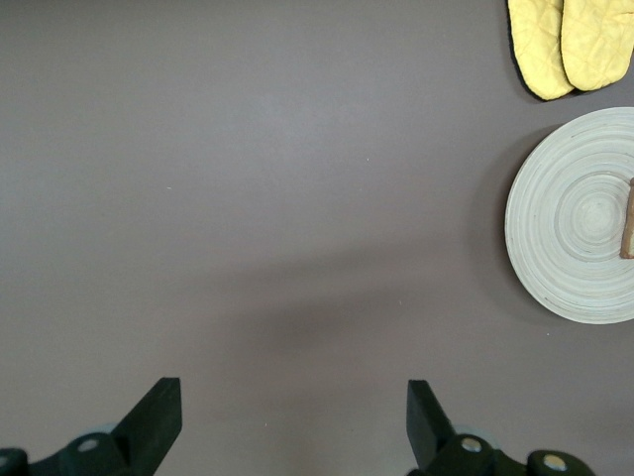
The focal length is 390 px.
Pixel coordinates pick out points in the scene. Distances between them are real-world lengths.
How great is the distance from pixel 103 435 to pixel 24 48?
1.951 feet

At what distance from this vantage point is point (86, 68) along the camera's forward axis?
0.505 m

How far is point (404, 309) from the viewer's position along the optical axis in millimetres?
567

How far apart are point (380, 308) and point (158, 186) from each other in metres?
0.361

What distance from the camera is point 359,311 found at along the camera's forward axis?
565 millimetres

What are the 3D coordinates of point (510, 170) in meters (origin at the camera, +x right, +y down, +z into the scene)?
(0.269, -0.102, 0.539)

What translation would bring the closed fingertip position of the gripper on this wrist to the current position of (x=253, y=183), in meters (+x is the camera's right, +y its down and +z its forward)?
(-0.083, -0.143, 0.369)

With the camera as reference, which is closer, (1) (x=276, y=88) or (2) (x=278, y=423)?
(1) (x=276, y=88)

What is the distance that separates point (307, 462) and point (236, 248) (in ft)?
1.173

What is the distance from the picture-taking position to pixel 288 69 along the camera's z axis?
51.1 cm

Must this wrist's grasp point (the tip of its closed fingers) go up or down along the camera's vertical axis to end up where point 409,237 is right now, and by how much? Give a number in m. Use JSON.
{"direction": "up", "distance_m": 0.069}

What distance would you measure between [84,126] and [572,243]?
0.700 meters

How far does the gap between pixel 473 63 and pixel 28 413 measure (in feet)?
2.699

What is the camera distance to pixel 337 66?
512mm

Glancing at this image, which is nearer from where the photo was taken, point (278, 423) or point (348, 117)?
point (348, 117)

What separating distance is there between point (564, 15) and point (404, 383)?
0.550m

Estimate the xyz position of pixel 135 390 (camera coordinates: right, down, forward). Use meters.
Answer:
(-0.280, 0.224, 0.577)

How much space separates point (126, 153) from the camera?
1.718 ft

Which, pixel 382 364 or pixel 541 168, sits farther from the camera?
pixel 382 364

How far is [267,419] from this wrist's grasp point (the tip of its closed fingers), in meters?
0.479

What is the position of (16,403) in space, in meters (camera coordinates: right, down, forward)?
(-0.459, 0.243, 0.576)

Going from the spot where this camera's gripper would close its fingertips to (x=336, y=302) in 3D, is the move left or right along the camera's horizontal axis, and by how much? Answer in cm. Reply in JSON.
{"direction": "right", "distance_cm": 3.4}

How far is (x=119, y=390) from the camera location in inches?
22.69

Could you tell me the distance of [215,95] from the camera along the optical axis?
0.514 m

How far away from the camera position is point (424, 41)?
50.9cm
